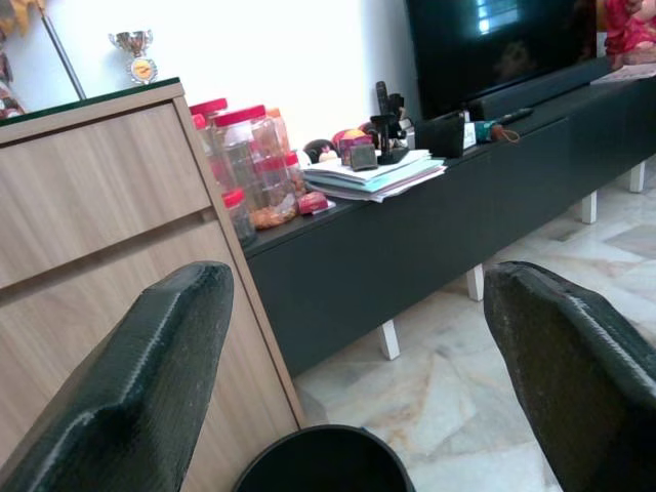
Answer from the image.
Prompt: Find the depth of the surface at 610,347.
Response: 0.062 m

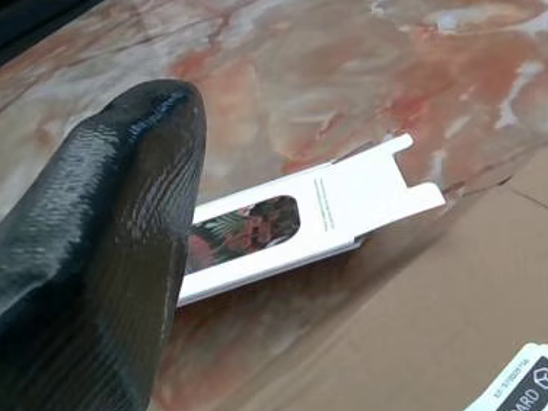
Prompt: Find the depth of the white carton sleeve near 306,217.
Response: 0.247 m

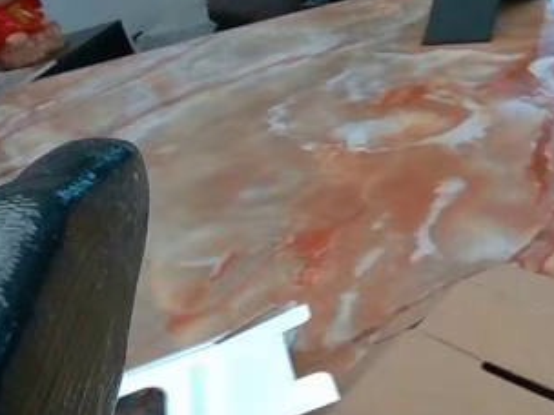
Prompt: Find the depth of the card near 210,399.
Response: 0.252 m

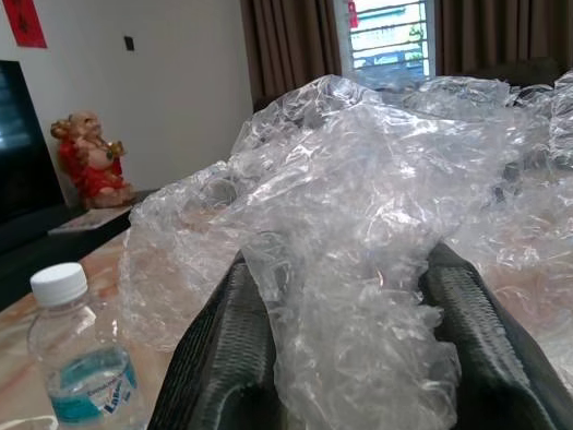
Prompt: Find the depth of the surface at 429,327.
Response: 0.064 m

